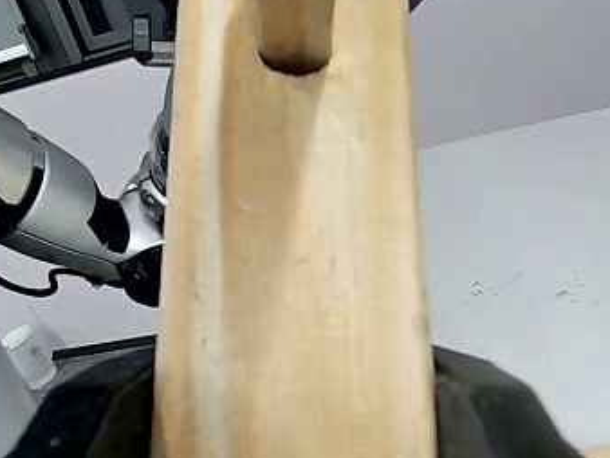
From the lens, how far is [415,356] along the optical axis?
0.075 metres

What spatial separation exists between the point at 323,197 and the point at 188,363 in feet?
0.105

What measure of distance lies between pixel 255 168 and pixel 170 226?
16 mm

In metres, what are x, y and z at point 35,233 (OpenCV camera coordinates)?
(-0.177, 0.004, 0.369)

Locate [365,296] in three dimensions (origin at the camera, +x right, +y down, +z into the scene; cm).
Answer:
(0.9, 1.0, 7.9)

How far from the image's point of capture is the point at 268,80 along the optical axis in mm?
94

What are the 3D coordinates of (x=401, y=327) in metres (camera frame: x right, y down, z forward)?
(0.014, 0.014, 0.077)

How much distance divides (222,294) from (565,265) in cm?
46.6

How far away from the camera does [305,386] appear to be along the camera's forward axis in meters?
0.073

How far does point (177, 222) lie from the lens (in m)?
0.087

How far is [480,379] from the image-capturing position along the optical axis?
7.1cm

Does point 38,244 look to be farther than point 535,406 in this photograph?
Yes

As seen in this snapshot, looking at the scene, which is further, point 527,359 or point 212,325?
point 527,359

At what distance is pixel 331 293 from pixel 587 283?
434 mm

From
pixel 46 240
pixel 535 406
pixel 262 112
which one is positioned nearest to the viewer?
pixel 535 406

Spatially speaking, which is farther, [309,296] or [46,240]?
[46,240]

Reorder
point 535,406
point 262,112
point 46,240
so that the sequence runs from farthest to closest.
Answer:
point 46,240
point 262,112
point 535,406

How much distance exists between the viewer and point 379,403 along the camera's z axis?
72 millimetres

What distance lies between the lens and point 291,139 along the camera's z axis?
0.294 ft

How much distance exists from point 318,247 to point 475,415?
0.033 metres

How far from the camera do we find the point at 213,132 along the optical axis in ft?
0.299

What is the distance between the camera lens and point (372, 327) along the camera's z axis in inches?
3.02
